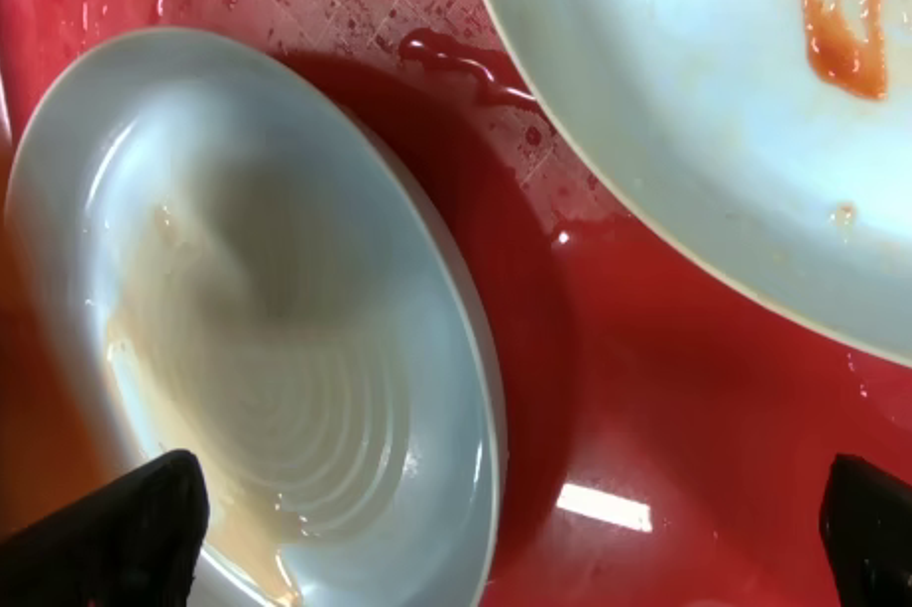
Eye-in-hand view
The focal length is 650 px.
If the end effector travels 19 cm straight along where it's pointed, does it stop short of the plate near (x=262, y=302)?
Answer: no
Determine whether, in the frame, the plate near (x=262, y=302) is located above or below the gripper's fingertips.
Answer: above
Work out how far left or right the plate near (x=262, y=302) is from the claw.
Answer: 7.2 cm to the left
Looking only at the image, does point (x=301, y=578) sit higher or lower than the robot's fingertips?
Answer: lower
